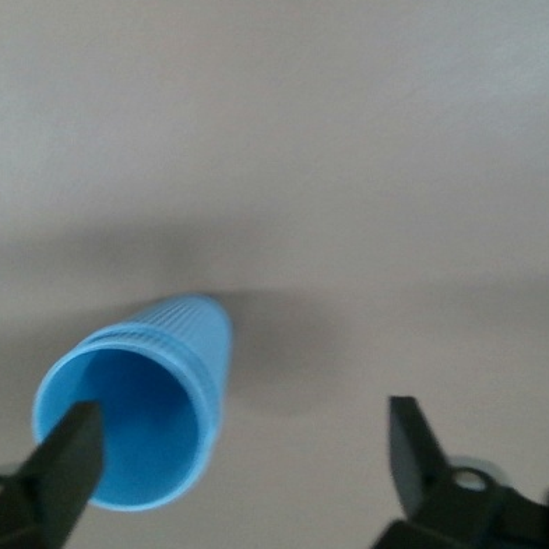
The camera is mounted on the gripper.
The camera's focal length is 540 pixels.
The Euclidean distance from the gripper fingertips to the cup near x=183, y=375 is 7.4 centimeters.
